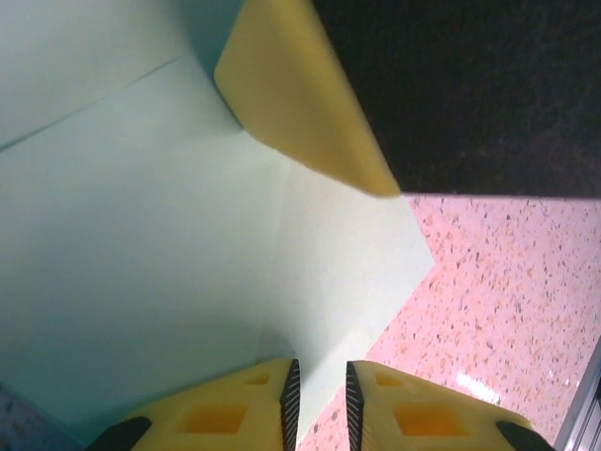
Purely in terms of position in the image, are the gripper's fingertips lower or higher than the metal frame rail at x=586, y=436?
In the image, the gripper's fingertips appear higher than the metal frame rail at x=586, y=436.
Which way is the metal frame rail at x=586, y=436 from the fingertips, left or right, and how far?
Close to 17.2 centimeters to the right.
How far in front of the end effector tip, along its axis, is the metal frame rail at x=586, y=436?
Approximately 9.8 centimeters.
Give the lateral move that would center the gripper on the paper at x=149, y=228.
Maybe 3.3 centimeters to the left.
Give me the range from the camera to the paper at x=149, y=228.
I'd say 7.2 centimeters.
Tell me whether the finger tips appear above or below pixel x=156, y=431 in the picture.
The finger tips appear above pixel x=156, y=431 in the picture.
